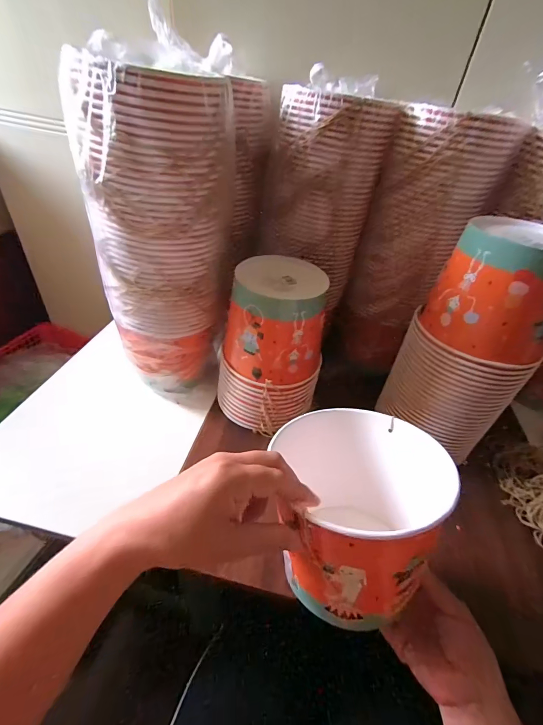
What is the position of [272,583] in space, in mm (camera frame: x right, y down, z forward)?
(1, 253, 388)

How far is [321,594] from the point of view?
292 mm

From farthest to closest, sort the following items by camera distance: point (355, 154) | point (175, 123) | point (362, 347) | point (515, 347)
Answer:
point (362, 347) → point (355, 154) → point (515, 347) → point (175, 123)

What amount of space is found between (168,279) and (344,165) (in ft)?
0.955

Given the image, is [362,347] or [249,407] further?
[362,347]

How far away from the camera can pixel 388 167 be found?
0.494 meters

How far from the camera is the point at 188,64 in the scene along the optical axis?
372 mm

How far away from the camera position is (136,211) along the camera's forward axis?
38.9cm

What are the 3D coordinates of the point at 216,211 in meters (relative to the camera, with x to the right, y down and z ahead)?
(-0.071, -0.194, 0.435)

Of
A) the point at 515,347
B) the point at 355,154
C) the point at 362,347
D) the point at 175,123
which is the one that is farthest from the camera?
the point at 362,347

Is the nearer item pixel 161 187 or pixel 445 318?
pixel 161 187

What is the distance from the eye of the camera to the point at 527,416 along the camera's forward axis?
647 mm

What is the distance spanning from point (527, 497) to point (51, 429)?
29.70 inches

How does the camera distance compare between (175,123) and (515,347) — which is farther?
(515,347)

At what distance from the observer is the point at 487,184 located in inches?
18.56

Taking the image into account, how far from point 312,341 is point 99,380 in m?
0.432

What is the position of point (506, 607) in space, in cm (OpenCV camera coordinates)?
(28.9, 30.1, 41.8)

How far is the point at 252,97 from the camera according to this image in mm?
475

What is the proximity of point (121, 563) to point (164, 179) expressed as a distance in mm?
367

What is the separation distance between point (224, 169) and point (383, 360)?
40.7cm

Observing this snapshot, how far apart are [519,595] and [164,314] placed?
586 millimetres

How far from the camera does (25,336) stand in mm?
988

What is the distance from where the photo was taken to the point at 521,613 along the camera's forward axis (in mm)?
411
